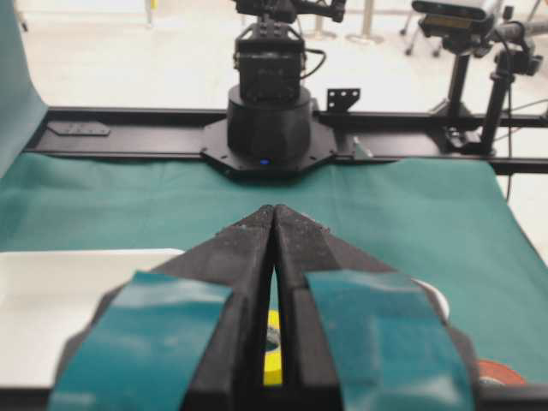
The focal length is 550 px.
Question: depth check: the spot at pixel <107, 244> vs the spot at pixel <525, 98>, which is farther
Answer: the spot at pixel <525, 98>

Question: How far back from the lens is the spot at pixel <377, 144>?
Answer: 902 mm

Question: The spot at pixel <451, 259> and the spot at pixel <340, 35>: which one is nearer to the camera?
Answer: the spot at pixel <451, 259>

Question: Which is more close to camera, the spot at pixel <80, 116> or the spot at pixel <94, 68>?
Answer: the spot at pixel <80, 116>

